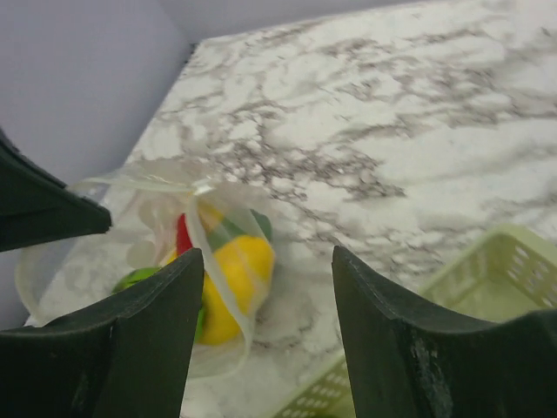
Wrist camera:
Query: How far should the hand move laterally to line up with the yellow fruit at column 246, row 259?
Result: Left: 2.4 cm.
Query: need to line the fingers up with the pale yellow-green lattice basket at column 501, row 279, which way, left or right?
Result: Right.
Query: Tell me how far into the scene the yellow fruit at column 246, row 259 sits, measured from the camera.
Result: 30.7 cm.
